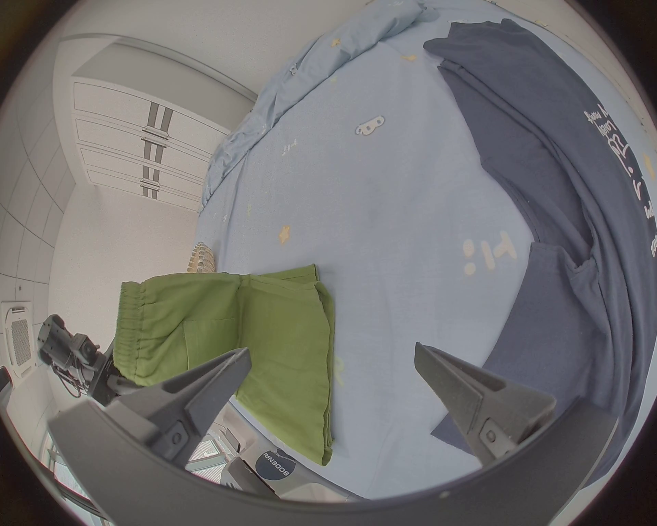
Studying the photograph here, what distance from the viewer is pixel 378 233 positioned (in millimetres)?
202

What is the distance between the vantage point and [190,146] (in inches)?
41.48

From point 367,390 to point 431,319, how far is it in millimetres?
108

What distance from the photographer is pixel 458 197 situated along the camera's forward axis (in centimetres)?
14.8

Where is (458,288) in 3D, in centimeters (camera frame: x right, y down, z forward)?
(11.9, 2.3, 13.9)

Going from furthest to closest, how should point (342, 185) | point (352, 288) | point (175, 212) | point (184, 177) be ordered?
point (175, 212)
point (184, 177)
point (342, 185)
point (352, 288)

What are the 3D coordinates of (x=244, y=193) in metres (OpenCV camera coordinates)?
(-0.272, -0.230, 0.525)

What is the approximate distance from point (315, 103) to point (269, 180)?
0.244 meters

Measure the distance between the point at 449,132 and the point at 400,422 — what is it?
335mm

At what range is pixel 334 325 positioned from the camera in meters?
0.219

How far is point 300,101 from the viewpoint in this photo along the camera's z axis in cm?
42.8

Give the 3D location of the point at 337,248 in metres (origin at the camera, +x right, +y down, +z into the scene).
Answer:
(0.013, -0.021, 0.238)

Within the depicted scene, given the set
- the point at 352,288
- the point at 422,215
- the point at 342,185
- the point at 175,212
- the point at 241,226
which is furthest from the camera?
the point at 175,212

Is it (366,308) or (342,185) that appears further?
(342,185)

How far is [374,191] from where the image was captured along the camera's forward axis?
215 millimetres

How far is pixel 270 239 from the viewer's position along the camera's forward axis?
1.171 feet

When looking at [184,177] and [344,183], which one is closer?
[344,183]

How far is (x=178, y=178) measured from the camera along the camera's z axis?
4.577 ft

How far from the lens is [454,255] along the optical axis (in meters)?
0.145

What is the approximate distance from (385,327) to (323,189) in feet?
0.738

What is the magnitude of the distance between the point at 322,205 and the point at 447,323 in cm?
22.9

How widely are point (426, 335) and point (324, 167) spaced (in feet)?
0.945

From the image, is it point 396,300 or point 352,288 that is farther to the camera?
point 352,288
